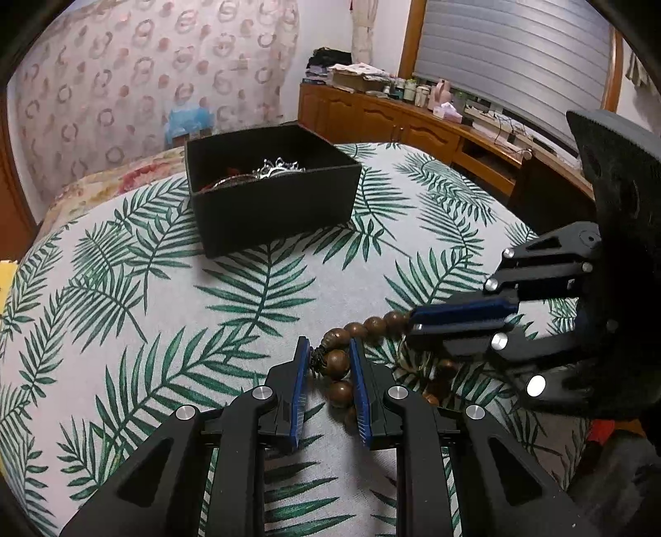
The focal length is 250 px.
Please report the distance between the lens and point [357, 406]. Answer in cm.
Along the camera's viewing axis, point [357, 406] is 8.2cm out.

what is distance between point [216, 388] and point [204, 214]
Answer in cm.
Point [216, 388] and point [204, 214] sit about 10.4cm from each other.

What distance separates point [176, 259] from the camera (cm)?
Relative to the camera, point [176, 259] sits at a depth of 17.0cm.

